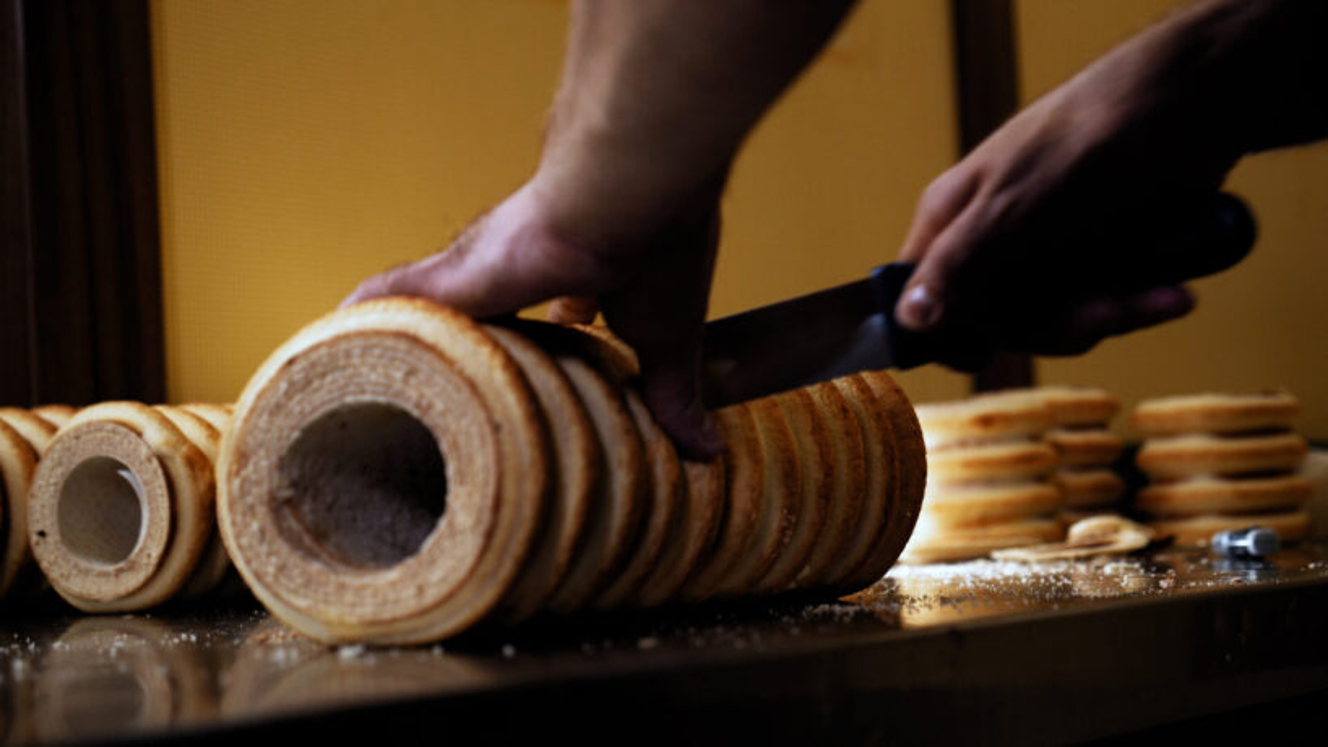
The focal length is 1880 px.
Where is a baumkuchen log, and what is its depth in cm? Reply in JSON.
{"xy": [534, 479], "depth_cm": 73.9}
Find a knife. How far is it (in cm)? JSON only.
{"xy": [887, 345], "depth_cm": 81.5}
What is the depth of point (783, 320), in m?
0.839
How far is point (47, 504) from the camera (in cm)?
101.5
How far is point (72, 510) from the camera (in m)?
1.034
